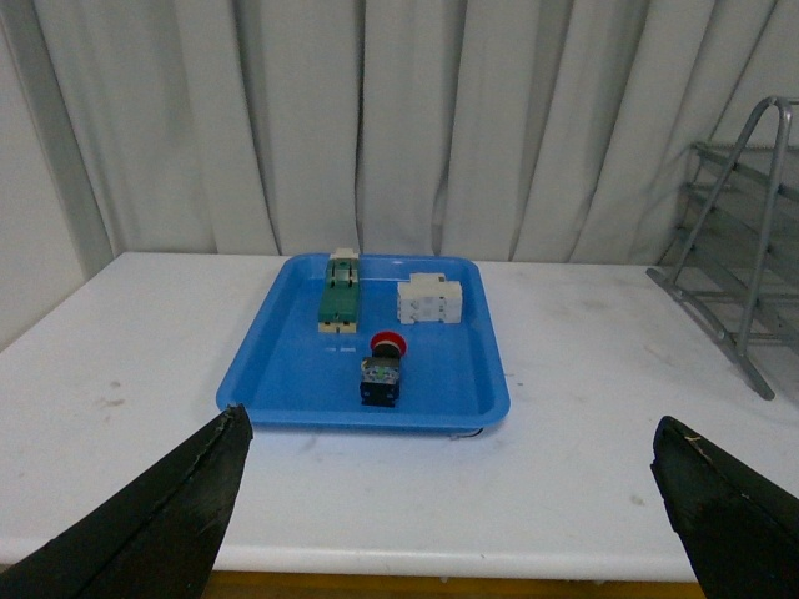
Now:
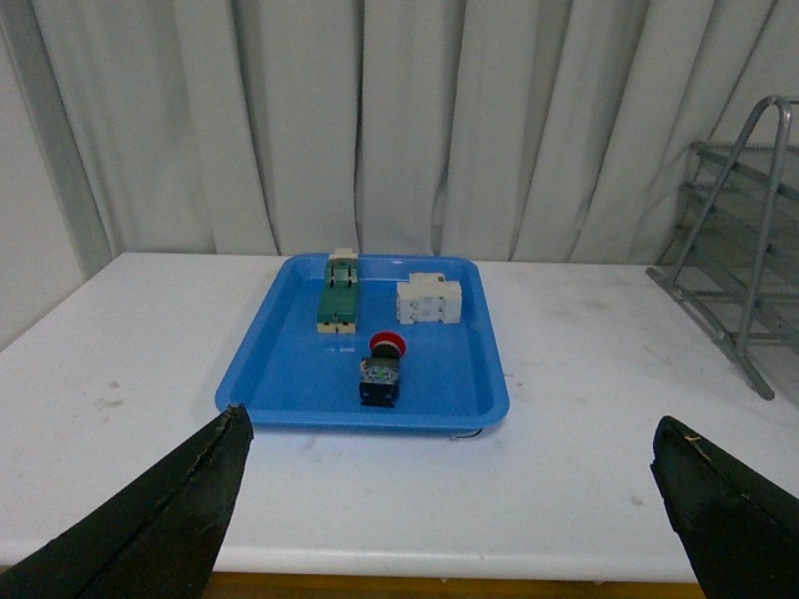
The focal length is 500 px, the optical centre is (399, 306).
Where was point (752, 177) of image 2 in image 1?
[752, 178]
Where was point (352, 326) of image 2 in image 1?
[353, 326]
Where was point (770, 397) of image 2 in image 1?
[770, 397]
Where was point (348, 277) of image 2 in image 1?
[349, 277]
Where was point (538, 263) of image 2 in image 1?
[539, 264]
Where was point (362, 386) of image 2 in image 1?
[363, 385]
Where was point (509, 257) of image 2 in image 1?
[510, 257]
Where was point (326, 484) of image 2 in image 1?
[327, 484]
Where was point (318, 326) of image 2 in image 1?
[319, 326]
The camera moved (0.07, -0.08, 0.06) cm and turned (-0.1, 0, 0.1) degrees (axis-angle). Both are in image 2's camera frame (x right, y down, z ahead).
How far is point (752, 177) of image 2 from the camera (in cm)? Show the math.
Match in image 1: (752, 178)
Lens distortion: small
With the camera's turn undone = (752, 178) rotated by (0.1, 0, -0.1) degrees = (752, 176)
Disparity in y = 176 - 177 = -1 px, too small to triangulate
Estimated depth ≈ 54.3 cm
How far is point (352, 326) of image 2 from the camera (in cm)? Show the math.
Match in image 1: (353, 326)
Lens distortion: small
With the camera's turn undone = (353, 326) rotated by (0.1, 0, -0.1) degrees = (353, 325)
Disparity in x = 353 - 352 = 1 px, too small to triangulate
Estimated depth ≈ 57.4 cm
